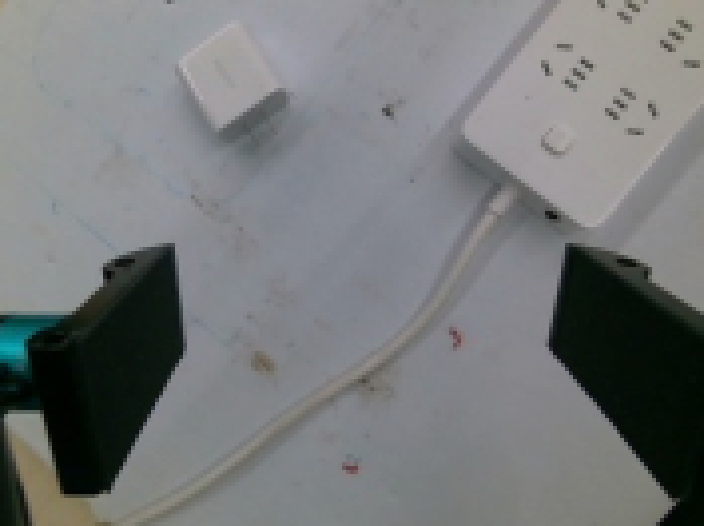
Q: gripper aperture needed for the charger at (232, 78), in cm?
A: 4.4 centimetres
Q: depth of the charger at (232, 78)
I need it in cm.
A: The depth is 26.4 centimetres.
